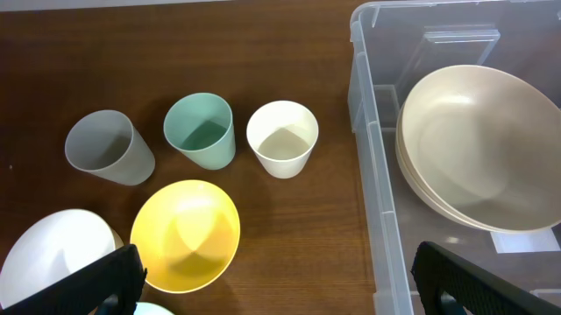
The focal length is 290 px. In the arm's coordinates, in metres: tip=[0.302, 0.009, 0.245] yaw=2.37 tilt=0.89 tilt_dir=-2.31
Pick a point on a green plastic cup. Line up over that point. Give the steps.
Green plastic cup: pixel (199, 119)
Going straight down, the gripper lands at: (289, 280)
Error right in the picture ≈ -0.114 m
Error up in the picture ≈ 0.189 m
Picture right, in the arm's axes = (cos(yaw), sin(yaw)) = (cos(2.37), sin(2.37)) = (-0.717, 0.697)
Picture up, in the arm's axes = (-sin(yaw), cos(yaw)) = (-0.697, -0.717)
Move = error right × picture right + error up × picture up = -0.114 × (-0.717, 0.697) + 0.189 × (-0.697, -0.717) = (-0.050, -0.215) m
Goal = tip + move = (0.302, 0.009) + (-0.050, -0.215) = (0.252, -0.206) m
Length of the move = √((-0.050)² + (-0.215)²) = 0.221 m
Lined up before moving (within 0.02 m)? 0.221 ≥ 0.02, so no
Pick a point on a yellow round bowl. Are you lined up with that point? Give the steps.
Yellow round bowl: pixel (186, 227)
Going straight down, the gripper lands at: (289, 280)
Error right in the picture ≈ -0.126 m
Error up in the picture ≈ 0.060 m
Picture right, in the arm's axes = (cos(yaw), sin(yaw)) = (cos(2.37), sin(2.37)) = (-0.717, 0.697)
Picture up, in the arm's axes = (-sin(yaw), cos(yaw)) = (-0.697, -0.717)
Move = error right × picture right + error up × picture up = -0.126 × (-0.717, 0.697) + 0.060 × (-0.697, -0.717) = (0.049, -0.131) m
Goal = tip + move = (0.302, 0.009) + (0.049, -0.131) = (0.351, -0.122) m
Length of the move = √(0.049² + (-0.131)²) = 0.140 m
Lined up (within 0.02 m)? 0.140 ≥ 0.02, so no
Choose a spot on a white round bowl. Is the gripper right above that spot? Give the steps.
White round bowl: pixel (479, 125)
Going straight down, the gripper lands at: (289, 280)
Error right in the picture ≈ 0.250 m
Error up in the picture ≈ 0.186 m
Picture right, in the arm's axes = (cos(yaw), sin(yaw)) = (cos(2.37), sin(2.37)) = (-0.717, 0.697)
Picture up, in the arm's axes = (-sin(yaw), cos(yaw)) = (-0.697, -0.717)
Move = error right × picture right + error up × picture up = 0.250 × (-0.717, 0.697) + 0.186 × (-0.697, -0.717) = (-0.309, 0.041) m
Goal = tip + move = (0.302, 0.009) + (-0.309, 0.041) = (-0.007, 0.050) m
Length of the move = √((-0.309)² + 0.041²) = 0.312 m
Lined up (within 0.02 m)? 0.312 ≥ 0.02, so no
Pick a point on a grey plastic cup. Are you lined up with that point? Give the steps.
Grey plastic cup: pixel (108, 152)
Going straight down, the gripper lands at: (289, 280)
Error right in the picture ≈ -0.229 m
Error up in the picture ≈ 0.148 m
Picture right, in the arm's axes = (cos(yaw), sin(yaw)) = (cos(2.37), sin(2.37)) = (-0.717, 0.697)
Picture up, in the arm's axes = (-sin(yaw), cos(yaw)) = (-0.697, -0.717)
Move = error right × picture right + error up × picture up = -0.229 × (-0.717, 0.697) + 0.148 × (-0.697, -0.717) = (0.061, -0.266) m
Goal = tip + move = (0.302, 0.009) + (0.061, -0.266) = (0.363, -0.257) m
Length of the move = √(0.061² + (-0.266)²) = 0.273 m
Lined up (within 0.02 m)? 0.273 ≥ 0.02, so no
